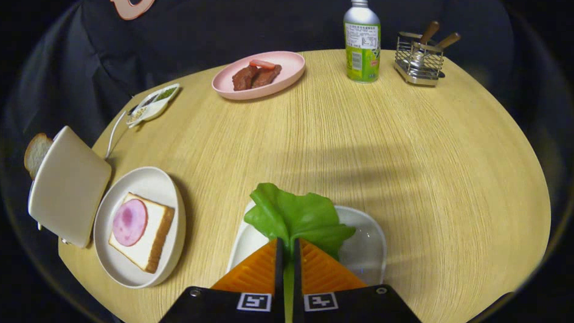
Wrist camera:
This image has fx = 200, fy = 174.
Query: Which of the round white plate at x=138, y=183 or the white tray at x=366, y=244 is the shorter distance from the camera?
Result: white tray
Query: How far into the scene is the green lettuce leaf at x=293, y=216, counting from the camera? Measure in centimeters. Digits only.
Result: 16.0
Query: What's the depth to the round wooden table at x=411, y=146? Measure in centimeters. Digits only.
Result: 22.8
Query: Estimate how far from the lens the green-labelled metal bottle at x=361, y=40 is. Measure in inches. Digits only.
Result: 9.6
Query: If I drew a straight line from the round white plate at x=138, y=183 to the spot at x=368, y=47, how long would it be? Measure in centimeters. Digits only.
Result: 44.7
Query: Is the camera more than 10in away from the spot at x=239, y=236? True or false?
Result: False.
